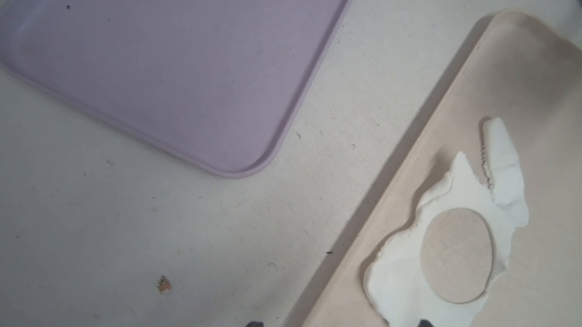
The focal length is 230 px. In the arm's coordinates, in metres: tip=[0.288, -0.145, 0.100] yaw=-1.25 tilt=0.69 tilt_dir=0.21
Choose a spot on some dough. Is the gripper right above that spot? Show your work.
Dough: at (400, 277)
Going straight down, the gripper lands at: (304, 281)
Error right in the picture ≈ 0.073 m
Error up in the picture ≈ 0.002 m
Picture right, in the arm's axes = (cos(yaw), sin(yaw)) = (cos(-1.25), sin(-1.25)) = (0.315, -0.949)
Picture up, in the arm's axes = (-sin(yaw), cos(yaw)) = (0.949, 0.315)
Move = error right × picture right + error up × picture up = 0.073 × (0.315, -0.949) + 0.002 × (0.949, 0.315) = (0.025, -0.069) m
Goal = tip + move = (0.288, -0.145) + (0.025, -0.069) = (0.313, -0.214) m
Distance to move = √(0.025² + (-0.069)²) = 0.073 m
Lined up (within 0.02 m)? 0.073 ≥ 0.02, so no
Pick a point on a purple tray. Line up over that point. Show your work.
Purple tray: at (172, 71)
Going straight down, the gripper lands at: (304, 281)
Error right in the picture ≈ -0.111 m
Error up in the picture ≈ 0.155 m
Picture right, in the arm's axes = (cos(yaw), sin(yaw)) = (cos(-1.25), sin(-1.25)) = (0.315, -0.949)
Picture up, in the arm's axes = (-sin(yaw), cos(yaw)) = (0.949, 0.315)
Move = error right × picture right + error up × picture up = -0.111 × (0.315, -0.949) + 0.155 × (0.949, 0.315) = (0.112, 0.154) m
Goal = tip + move = (0.288, -0.145) + (0.112, 0.154) = (0.400, 0.009) m
Distance to move = √(0.112² + 0.154²) = 0.190 m
Lined up to begin with (within 0.02 m)? 0.190 ≥ 0.02, so no
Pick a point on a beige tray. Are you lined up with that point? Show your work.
Beige tray: at (569, 152)
Going straight down, the gripper lands at: (304, 281)
Error right in the picture ≈ 0.249 m
Error up in the picture ≈ 0.104 m
Picture right, in the arm's axes = (cos(yaw), sin(yaw)) = (cos(-1.25), sin(-1.25)) = (0.315, -0.949)
Picture up, in the arm's axes = (-sin(yaw), cos(yaw)) = (0.949, 0.315)
Move = error right × picture right + error up × picture up = 0.249 × (0.315, -0.949) + 0.104 × (0.949, 0.315) = (0.177, -0.204) m
Goal = tip + move = (0.288, -0.145) + (0.177, -0.204) = (0.465, -0.349) m
Distance to move = √(0.177² + (-0.204)²) = 0.270 m
Lined up (within 0.02 m)? 0.270 ≥ 0.02, so no
